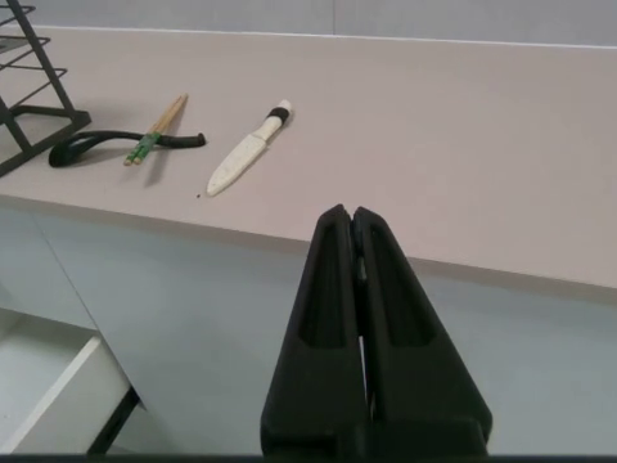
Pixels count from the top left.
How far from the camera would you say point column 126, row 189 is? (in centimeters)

~42 centimeters.

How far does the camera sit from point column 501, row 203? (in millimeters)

~374 millimeters.

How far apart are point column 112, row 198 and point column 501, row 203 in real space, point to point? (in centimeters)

~37 centimeters.

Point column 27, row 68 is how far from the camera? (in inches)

~29 inches.

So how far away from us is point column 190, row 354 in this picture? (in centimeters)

~56 centimeters.

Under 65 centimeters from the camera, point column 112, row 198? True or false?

True.

